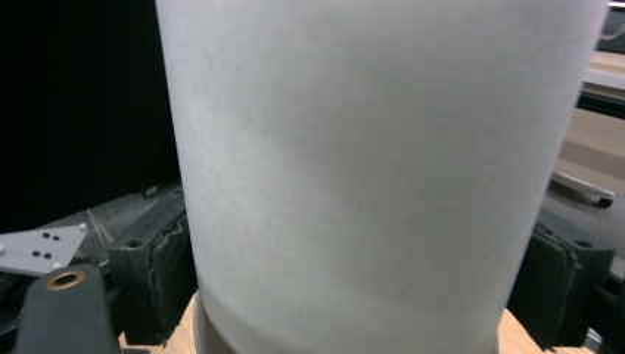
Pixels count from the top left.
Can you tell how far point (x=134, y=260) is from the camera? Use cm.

about 6.3 centimetres

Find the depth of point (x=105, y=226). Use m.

about 1.385 metres

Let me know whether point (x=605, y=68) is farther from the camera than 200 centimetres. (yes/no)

no

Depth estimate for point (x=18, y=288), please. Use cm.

about 23.7 centimetres

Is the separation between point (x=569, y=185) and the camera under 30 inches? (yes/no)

no

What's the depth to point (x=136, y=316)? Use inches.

about 2.7 inches

